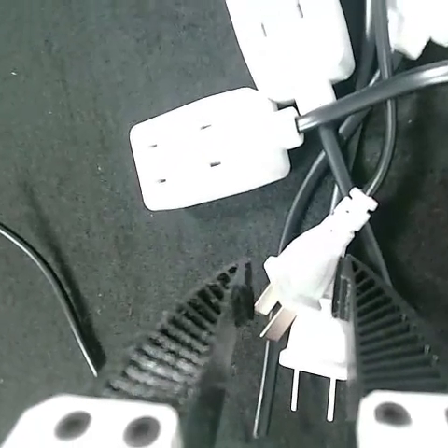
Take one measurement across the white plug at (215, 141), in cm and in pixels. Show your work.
Real size ≈ 3.0 cm
Endpoints: (204, 98), (230, 194)
Size in the image = sqrt((230 - 204)^2 + (194 - 98)^2) = 99 px
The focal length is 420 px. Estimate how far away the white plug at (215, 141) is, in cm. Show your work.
Depth = focal length * real size / size in the image = 420 * 3.0 / 99 = 12.7 cm
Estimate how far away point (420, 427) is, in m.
0.074
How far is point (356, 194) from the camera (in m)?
0.119
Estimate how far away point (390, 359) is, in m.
0.090
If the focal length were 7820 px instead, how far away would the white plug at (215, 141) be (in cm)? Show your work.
Depth = focal length * real size / size in the image = 7820 * 3.0 / 99 = 237.0 cm
